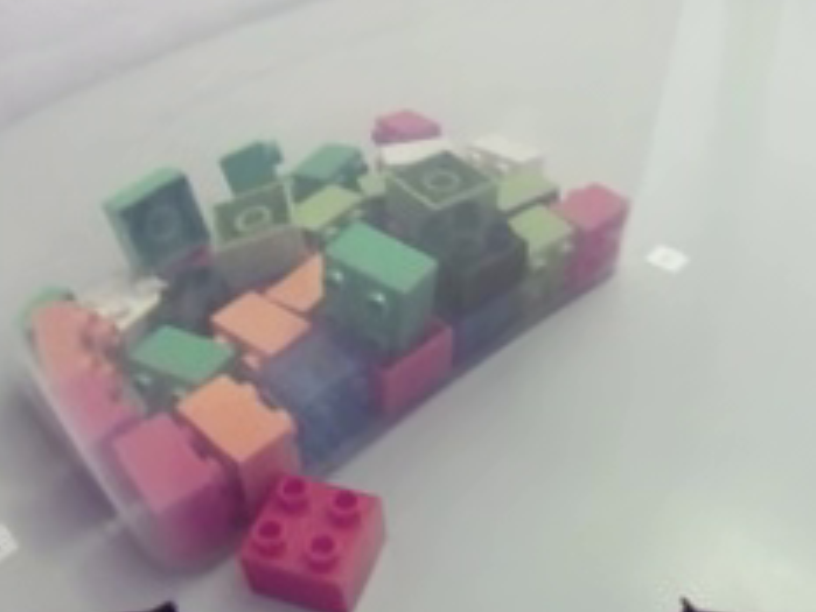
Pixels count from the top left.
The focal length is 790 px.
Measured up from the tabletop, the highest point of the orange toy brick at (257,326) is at 8.2 centimeters.
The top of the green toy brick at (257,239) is 10.9 centimeters above the tabletop.
